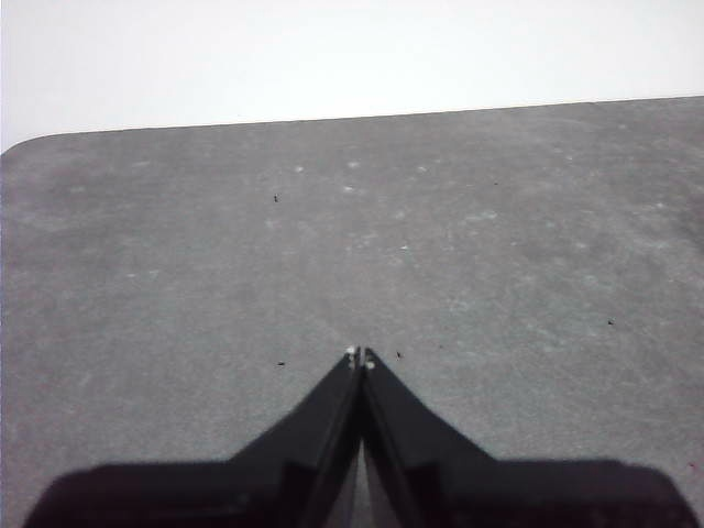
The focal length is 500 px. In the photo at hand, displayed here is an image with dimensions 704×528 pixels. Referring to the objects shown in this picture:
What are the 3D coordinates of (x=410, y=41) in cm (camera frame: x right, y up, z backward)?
(7.0, 31.1, -69.8)

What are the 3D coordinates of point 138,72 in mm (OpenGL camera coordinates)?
(-296, 257, -668)

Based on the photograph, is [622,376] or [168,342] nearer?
[622,376]

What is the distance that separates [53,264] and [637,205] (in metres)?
0.528

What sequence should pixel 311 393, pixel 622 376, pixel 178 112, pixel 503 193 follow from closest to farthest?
1. pixel 311 393
2. pixel 622 376
3. pixel 503 193
4. pixel 178 112

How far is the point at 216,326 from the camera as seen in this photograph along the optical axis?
337mm

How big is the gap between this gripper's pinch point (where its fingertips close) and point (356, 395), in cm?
2.2

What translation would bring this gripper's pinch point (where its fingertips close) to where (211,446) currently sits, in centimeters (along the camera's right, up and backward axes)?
(-7.6, -6.5, -12.3)

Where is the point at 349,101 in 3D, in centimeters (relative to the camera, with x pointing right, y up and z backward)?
(-1.6, 23.8, -72.7)

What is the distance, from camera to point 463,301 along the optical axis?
359 millimetres

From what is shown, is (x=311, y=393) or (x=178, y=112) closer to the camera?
(x=311, y=393)

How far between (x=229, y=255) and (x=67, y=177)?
27.6 centimetres

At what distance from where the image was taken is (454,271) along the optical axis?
1.291 feet

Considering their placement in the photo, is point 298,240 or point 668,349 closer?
point 668,349

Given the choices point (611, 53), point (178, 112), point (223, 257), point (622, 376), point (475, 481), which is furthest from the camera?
point (611, 53)

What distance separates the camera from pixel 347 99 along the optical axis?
72.5cm

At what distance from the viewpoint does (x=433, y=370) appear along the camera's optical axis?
11.83 inches

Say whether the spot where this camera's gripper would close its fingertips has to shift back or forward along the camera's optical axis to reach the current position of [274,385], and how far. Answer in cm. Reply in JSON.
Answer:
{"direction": "forward", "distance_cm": 15.7}

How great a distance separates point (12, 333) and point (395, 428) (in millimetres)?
339

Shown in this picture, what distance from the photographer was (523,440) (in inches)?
10.15

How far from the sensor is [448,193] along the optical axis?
1.704ft

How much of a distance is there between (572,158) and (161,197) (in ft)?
1.528

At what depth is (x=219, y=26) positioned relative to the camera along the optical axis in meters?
0.654

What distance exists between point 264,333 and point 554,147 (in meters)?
0.470

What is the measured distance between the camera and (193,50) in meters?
0.664

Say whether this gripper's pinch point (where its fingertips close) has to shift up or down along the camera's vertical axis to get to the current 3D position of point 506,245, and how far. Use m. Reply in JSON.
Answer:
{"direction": "up", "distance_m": 0.043}

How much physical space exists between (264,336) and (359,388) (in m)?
0.227
